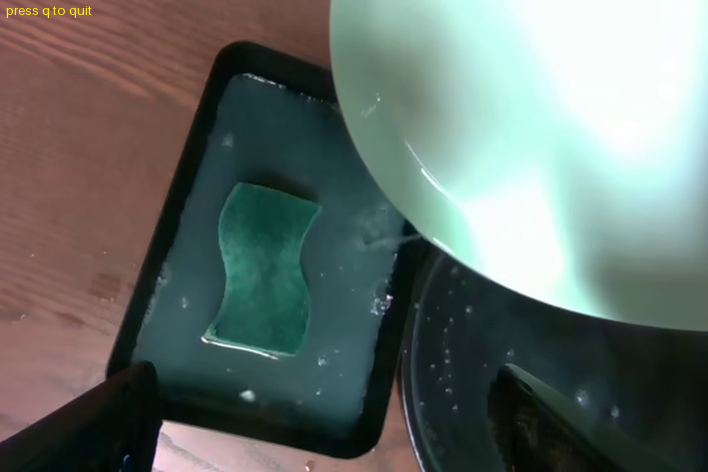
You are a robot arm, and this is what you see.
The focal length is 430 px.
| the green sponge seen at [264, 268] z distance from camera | 30 centimeters |
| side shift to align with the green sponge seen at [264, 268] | 4 centimeters left |
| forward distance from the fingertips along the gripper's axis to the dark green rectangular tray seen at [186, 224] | 22 centimeters |
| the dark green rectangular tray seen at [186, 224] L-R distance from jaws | 10 centimeters left |
